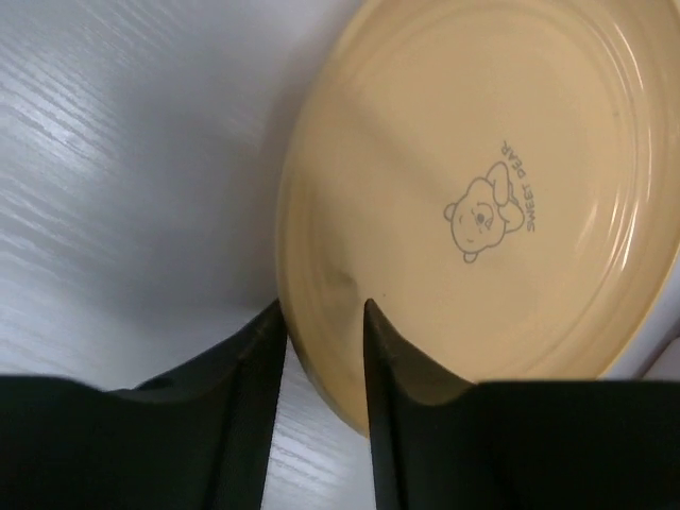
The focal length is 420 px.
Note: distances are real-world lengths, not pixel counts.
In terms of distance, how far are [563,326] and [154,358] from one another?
0.587ft

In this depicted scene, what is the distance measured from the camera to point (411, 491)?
5.5 centimetres

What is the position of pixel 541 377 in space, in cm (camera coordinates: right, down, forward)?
(9.6, 5.7, 19.9)

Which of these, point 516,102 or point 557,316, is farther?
point 557,316

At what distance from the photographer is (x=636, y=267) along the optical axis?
0.651ft

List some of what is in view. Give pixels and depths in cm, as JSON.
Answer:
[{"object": "orange-tan round plate", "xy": [478, 191], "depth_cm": 15.9}]

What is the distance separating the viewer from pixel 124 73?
0.114m

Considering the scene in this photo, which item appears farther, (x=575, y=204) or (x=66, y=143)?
(x=575, y=204)

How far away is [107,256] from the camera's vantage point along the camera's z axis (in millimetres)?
125

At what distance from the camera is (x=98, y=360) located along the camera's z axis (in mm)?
131

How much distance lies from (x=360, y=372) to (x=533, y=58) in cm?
13.3

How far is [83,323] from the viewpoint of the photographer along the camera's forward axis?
4.99 inches

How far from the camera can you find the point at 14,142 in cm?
10.9

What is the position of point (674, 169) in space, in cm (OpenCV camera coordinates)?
(15.2, -4.1, 18.8)

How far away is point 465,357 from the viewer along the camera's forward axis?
180mm

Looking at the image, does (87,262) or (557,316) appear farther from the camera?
(557,316)

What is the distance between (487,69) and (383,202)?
0.195ft

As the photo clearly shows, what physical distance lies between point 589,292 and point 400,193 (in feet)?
0.386
